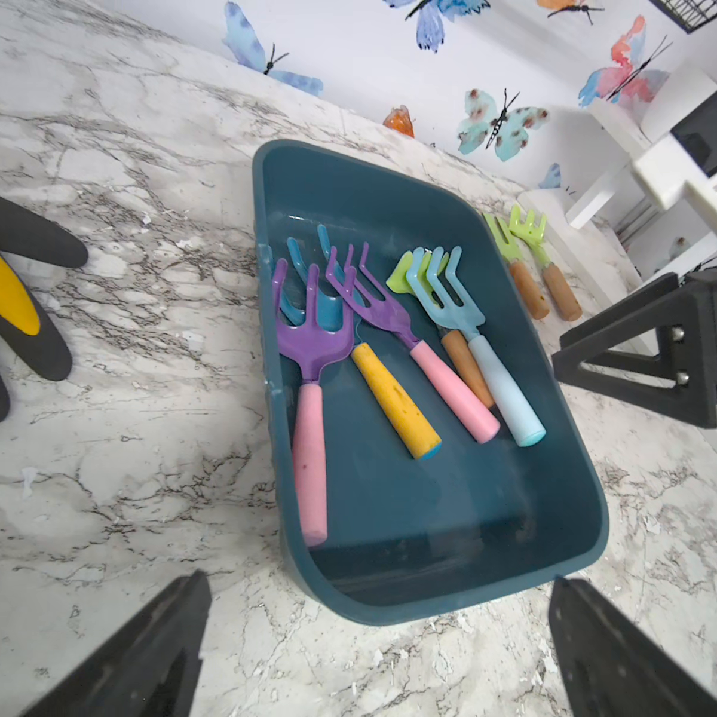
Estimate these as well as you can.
(1) What side-to-side motion aligns the claw with the pink handle at (465, 404)?
Solution: 7.8 centimetres to the right
(2) How far away along the pointing direction is the pink handle at (465, 404) from the gripper fingertips?
Solution: about 24.0 centimetres
(3) How far are the fingers' ends from the dark teal storage box at (461, 529)?
Solution: about 23.9 centimetres
